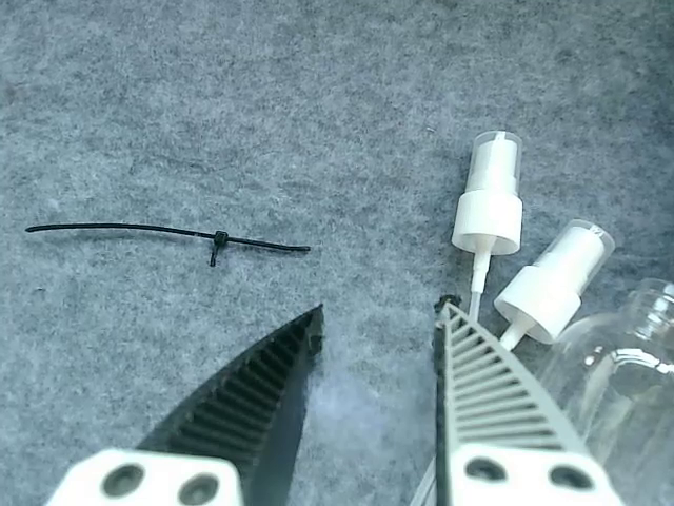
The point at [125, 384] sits 18 cm from the camera.
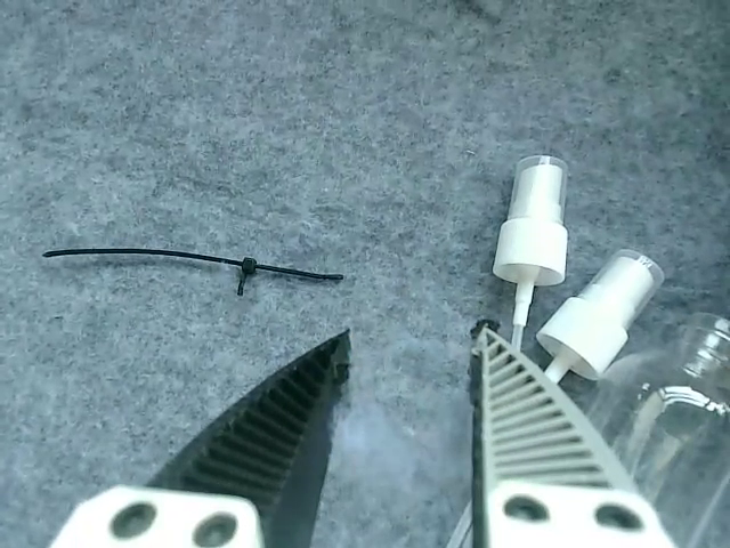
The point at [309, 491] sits 10 cm from the camera.
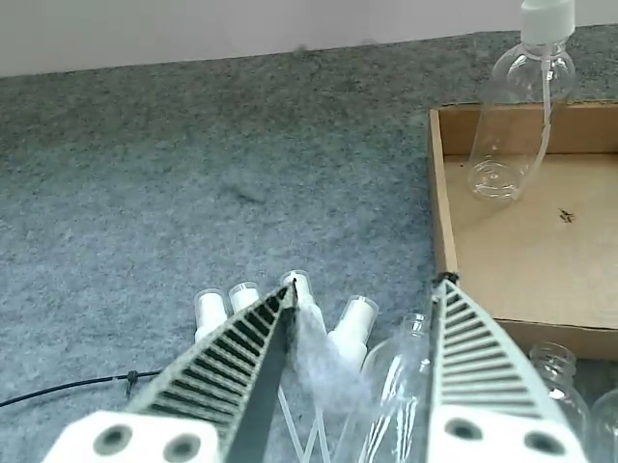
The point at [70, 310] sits 27 cm from the camera.
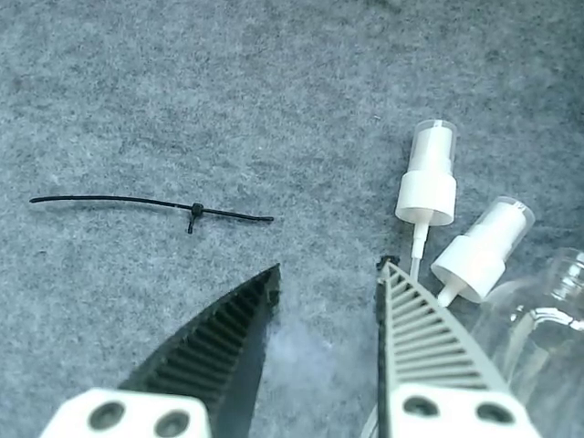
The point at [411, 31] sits 20 cm from the camera.
